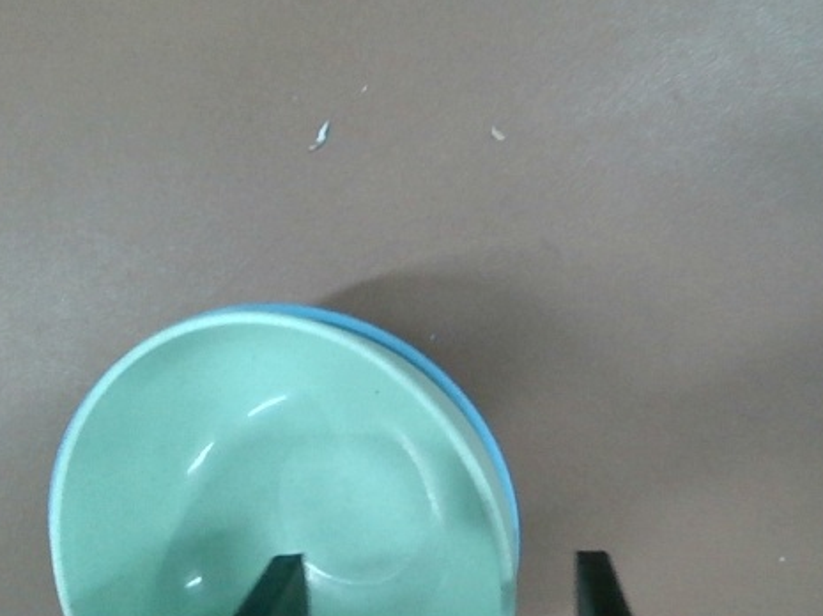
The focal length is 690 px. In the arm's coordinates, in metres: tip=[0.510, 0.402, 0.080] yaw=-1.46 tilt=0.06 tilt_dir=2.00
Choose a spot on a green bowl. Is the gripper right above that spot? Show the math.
Green bowl: pixel (269, 507)
Spot straight below the gripper: (461, 491)
Error right in the picture ≈ -0.064 m
Error up in the picture ≈ -0.007 m
Picture right, in the arm's axes = (cos(yaw), sin(yaw)) = (cos(-1.46), sin(-1.46)) = (0.111, -0.994)
Picture up, in the arm's axes = (-sin(yaw), cos(yaw)) = (0.994, 0.111)
Move = error right × picture right + error up × picture up = -0.064 × (0.111, -0.994) + (-0.007) × (0.994, 0.111) = (-0.014, 0.063) m
New position = tip + move = (0.510, 0.402) + (-0.014, 0.063) = (0.496, 0.465) m
Length of the move = √((-0.014)² + 0.063²) = 0.065 m
Lined up (within 0.02 m)? 0.065 ≥ 0.02, so no
